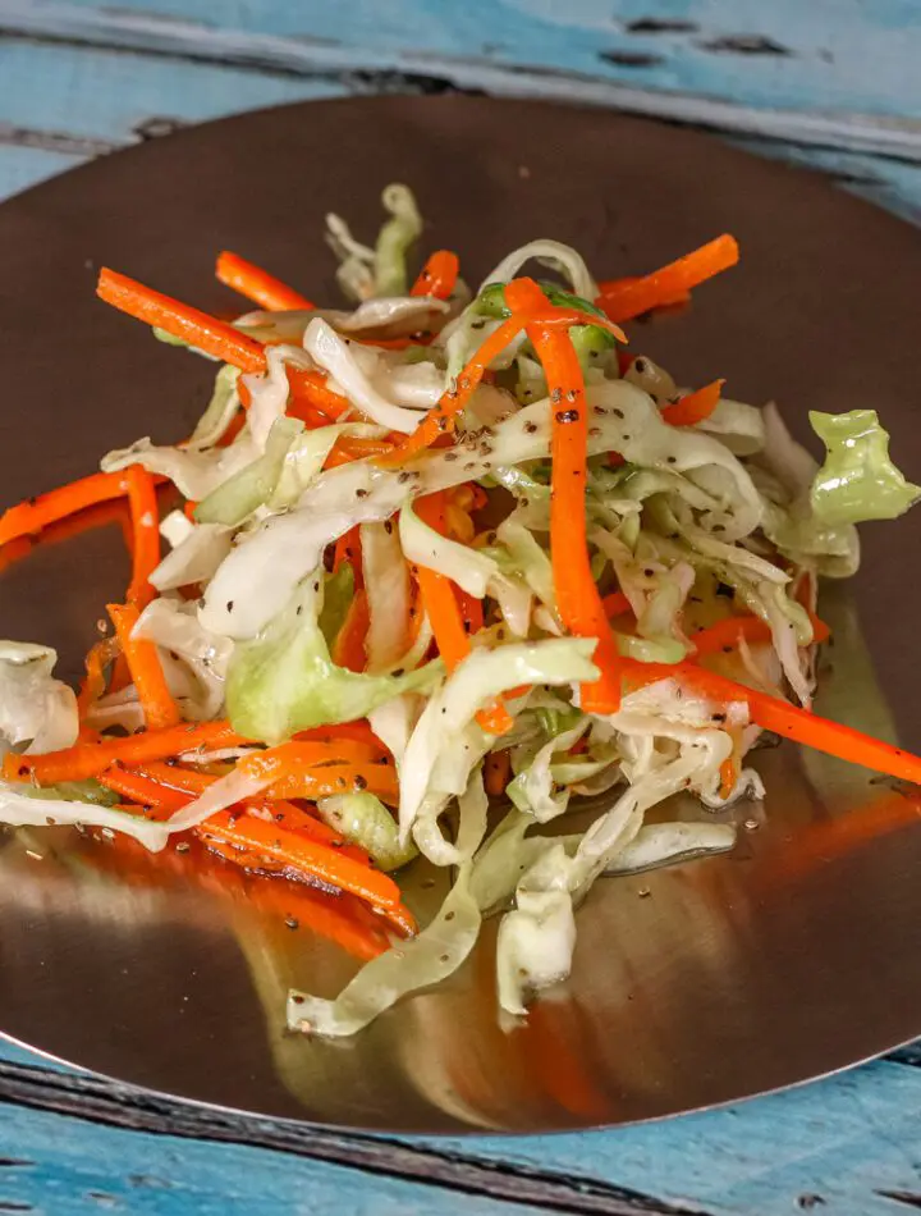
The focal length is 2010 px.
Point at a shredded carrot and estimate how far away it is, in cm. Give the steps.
Pixel: (571, 498)
Edges: (532, 279), (601, 709)
Size in the image = sqrt((601 - 532)^2 + (709 - 279)^2) = 436 px
True size ≈ 7.0 cm
Depth = focal length * true size / size in the image = 2010 * 7.0 / 436 = 32.3 cm
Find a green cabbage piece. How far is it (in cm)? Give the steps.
Pixel: (303, 677)
Edges: (227, 677), (439, 675)
Size in the image = sqrt((439 - 227)^2 + (677 - 675)^2) = 212 px
True size ≈ 3.5 cm
Depth = focal length * true size / size in the image = 2010 * 3.5 / 212 = 33.2 cm
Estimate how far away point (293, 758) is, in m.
0.337
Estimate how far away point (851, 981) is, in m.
0.330
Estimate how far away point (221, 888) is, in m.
0.342
